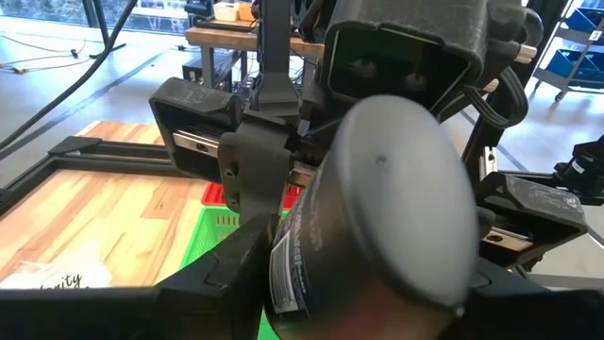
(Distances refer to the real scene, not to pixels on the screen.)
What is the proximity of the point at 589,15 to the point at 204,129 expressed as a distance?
501.2 centimetres

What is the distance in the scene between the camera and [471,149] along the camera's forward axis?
1.703 ft

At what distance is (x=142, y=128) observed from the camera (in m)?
0.673

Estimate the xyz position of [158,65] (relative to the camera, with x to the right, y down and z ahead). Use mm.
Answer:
(-1801, -1324, 3750)

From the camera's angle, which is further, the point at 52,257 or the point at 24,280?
the point at 52,257

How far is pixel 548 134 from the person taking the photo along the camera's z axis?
9.737ft

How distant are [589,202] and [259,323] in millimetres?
736

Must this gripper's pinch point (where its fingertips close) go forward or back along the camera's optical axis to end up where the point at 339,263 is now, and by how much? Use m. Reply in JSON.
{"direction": "back", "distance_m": 0.057}

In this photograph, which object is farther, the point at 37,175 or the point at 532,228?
the point at 37,175

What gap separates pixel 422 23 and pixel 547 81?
4.855m

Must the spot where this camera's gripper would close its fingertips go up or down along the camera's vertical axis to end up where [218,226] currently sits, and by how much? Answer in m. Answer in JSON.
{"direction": "down", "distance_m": 0.052}

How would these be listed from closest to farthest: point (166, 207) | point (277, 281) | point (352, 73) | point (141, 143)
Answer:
point (277, 281), point (352, 73), point (166, 207), point (141, 143)

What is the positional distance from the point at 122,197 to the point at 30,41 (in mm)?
4870

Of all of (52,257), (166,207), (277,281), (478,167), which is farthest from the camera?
(478,167)

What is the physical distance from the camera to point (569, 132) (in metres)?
3.068

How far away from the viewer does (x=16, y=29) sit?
157.35 inches

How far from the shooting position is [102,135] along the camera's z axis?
0.629 m

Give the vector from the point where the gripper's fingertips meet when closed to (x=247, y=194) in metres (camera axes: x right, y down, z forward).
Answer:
(-0.033, -0.010, 0.018)

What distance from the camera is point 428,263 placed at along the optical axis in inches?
1.81

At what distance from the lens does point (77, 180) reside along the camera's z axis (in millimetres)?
505

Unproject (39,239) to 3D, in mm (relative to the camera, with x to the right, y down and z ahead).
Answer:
(-349, 88, 398)

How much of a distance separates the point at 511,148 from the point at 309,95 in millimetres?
3085

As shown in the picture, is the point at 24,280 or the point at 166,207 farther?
the point at 166,207

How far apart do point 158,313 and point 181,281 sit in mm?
26

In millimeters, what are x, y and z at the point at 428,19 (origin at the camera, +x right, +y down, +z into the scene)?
(38, -47, 93)

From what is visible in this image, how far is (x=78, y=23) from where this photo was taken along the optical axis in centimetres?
405.3

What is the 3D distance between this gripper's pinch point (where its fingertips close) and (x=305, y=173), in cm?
4.0
